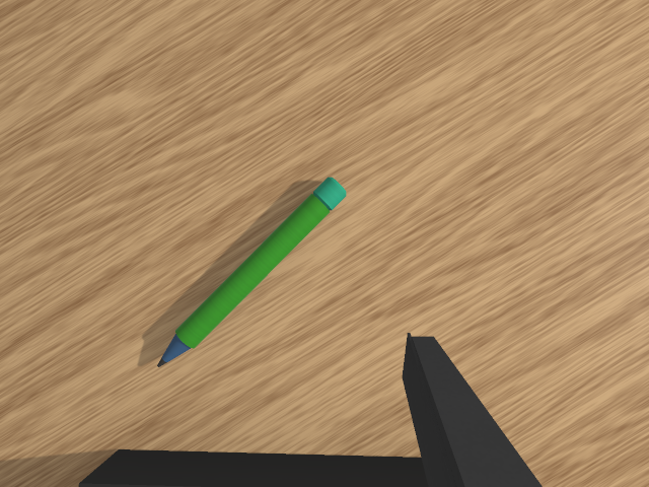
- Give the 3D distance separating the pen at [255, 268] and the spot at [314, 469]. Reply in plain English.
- Straight-line distance, the pen at [255, 268] to the spot at [314, 469]: 3.0 inches.
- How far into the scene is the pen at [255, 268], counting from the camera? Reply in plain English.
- From the lens, the pen at [255, 268] is about 7.4 inches away.
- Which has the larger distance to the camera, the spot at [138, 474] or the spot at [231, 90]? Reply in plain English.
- Given the spot at [138, 474] and the spot at [231, 90], the farther one from the lens is the spot at [231, 90].
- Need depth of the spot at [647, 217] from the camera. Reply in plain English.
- The spot at [647, 217] is at a depth of 7.7 inches.
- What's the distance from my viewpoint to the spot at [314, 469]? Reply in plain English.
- Measured from the camera, the spot at [314, 469] is 7.1 inches away.
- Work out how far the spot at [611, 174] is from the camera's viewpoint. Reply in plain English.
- By my estimate, the spot at [611, 174] is 7.7 inches from the camera.
